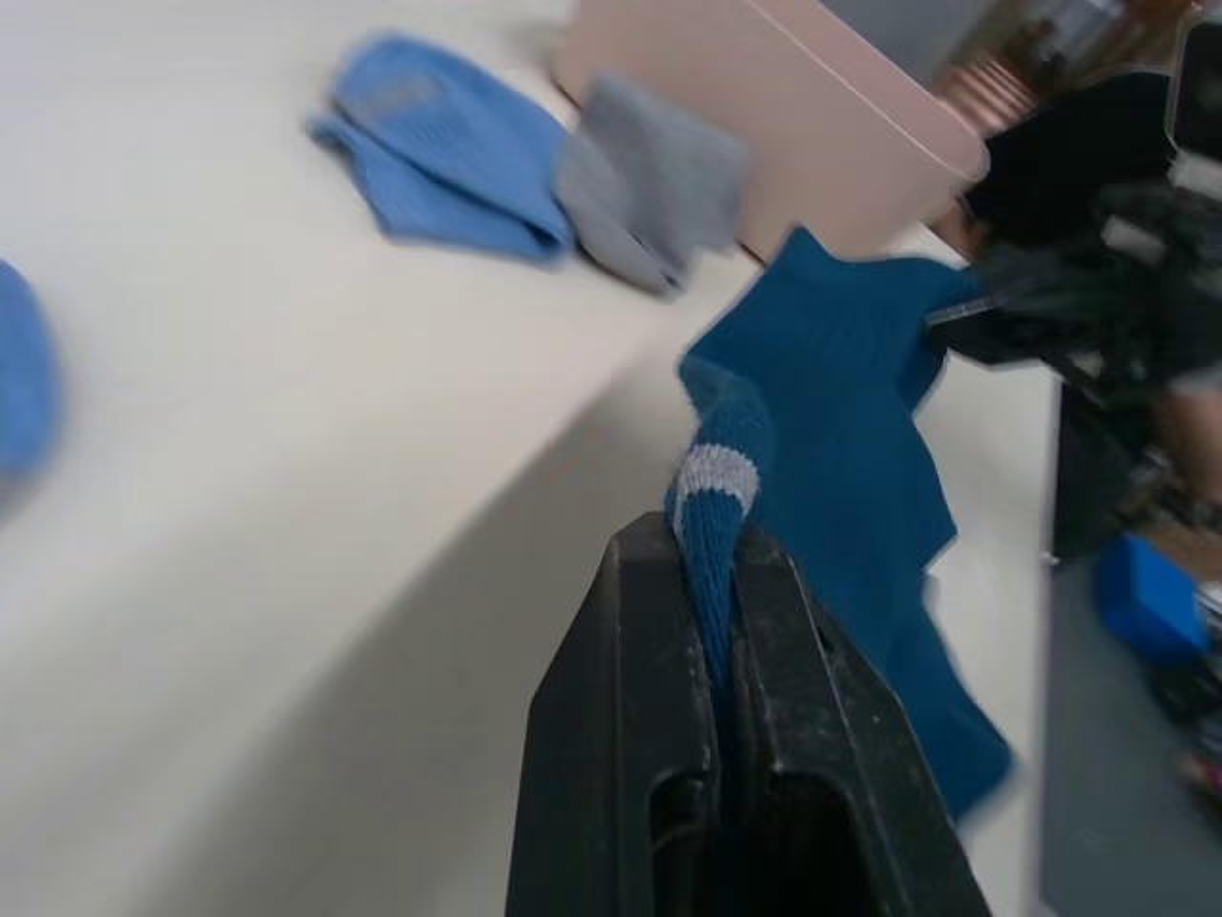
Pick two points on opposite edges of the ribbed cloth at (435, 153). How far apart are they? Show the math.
Physical size ≈ 10.8 cm
Edge pixels: (332, 91), (571, 234)
Size in the image = √((571 - 332)² + (234 - 91)²) = 279 px
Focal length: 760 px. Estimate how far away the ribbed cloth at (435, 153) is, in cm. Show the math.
Distance from the camera = focal length · physical size / size in the image = 760 · 10.8 / 279 = 29.4 cm
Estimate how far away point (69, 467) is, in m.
0.165
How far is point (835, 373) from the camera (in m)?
0.177
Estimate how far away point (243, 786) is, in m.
0.143
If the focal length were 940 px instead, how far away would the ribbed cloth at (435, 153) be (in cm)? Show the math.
Distance from the camera = focal length · physical size / size in the image = 940 · 10.8 / 279 = 36.4 cm
